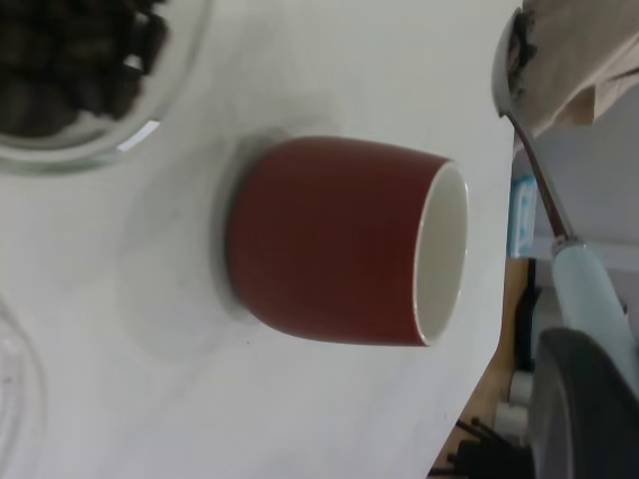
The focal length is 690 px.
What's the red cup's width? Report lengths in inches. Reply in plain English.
About 4.5 inches.
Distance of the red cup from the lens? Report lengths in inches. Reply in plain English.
10.6 inches, roughly.
